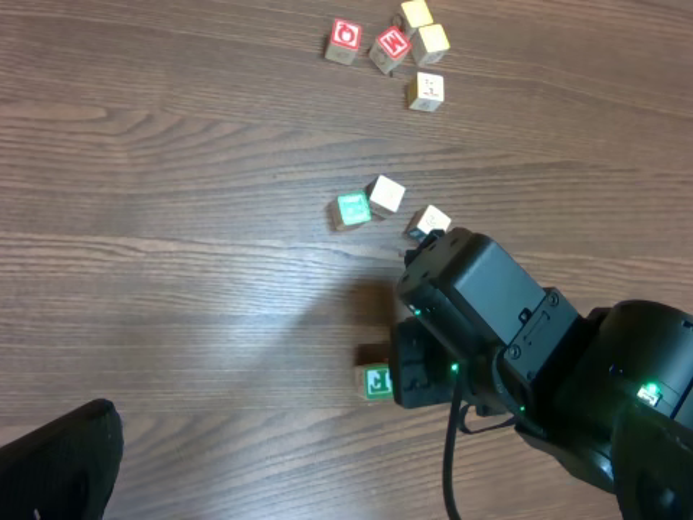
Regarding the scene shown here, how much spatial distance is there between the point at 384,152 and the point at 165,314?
279mm

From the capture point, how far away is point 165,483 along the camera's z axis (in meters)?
0.412

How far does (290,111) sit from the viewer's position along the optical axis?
0.492m

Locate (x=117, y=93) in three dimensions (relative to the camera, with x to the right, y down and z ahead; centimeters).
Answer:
(-21.7, -15.8, 44.9)

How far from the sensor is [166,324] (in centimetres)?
43.1

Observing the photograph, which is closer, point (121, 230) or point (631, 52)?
point (121, 230)

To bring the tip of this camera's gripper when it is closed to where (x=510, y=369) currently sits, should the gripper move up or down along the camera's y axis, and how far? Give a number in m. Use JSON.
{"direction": "down", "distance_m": 0.023}

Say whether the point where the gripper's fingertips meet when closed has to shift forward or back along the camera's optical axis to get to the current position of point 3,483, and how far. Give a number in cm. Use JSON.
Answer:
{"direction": "back", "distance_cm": 3.0}

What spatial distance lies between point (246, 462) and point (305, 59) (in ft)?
1.349

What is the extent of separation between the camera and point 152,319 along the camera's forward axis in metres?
0.428

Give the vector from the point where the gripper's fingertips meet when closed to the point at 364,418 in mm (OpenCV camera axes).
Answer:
(16, 124, 372)

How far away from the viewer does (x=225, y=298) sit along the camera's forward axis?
0.448 m

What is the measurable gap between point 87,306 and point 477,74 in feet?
1.612

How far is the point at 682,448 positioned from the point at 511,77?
587 mm

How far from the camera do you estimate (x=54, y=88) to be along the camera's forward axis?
0.434 m

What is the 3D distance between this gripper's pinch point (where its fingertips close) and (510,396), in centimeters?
18.3

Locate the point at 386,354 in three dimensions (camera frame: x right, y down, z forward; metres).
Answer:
(0.041, 0.097, 0.482)

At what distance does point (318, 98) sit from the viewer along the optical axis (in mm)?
503

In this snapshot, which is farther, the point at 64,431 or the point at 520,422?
the point at 520,422

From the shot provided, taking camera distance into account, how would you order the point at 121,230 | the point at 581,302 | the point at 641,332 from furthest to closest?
the point at 581,302 > the point at 121,230 > the point at 641,332

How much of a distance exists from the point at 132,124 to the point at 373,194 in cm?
23.9

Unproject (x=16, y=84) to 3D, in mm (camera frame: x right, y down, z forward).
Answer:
(-296, -157, 426)

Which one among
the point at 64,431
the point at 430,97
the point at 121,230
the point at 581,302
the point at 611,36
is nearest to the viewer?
the point at 64,431

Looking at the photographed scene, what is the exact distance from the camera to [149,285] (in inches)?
16.98

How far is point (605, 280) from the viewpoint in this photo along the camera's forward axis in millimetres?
570

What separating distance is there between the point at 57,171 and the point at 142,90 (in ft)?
0.358

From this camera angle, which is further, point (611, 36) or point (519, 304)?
point (611, 36)
